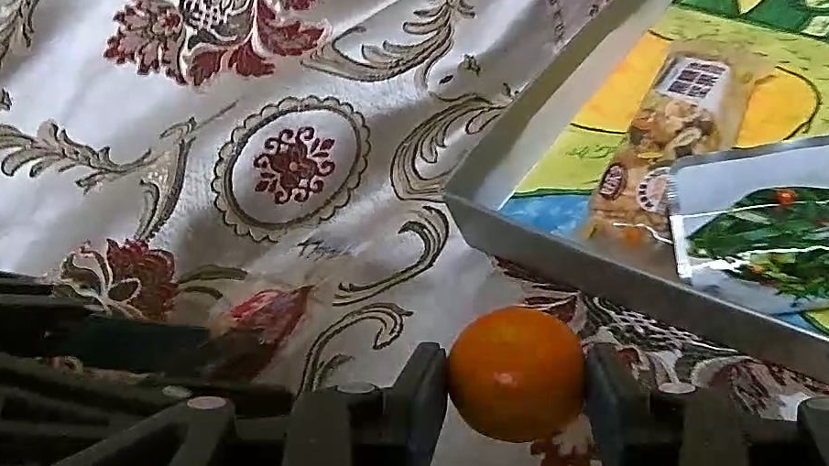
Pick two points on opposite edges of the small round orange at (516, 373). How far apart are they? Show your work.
True span ~ 2.9 cm
Opposite edges: (516, 306), (516, 441)
Apparent span = 441 - 306 = 135 px
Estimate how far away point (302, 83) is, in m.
0.333
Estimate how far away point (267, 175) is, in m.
0.308
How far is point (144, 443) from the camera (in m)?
0.076
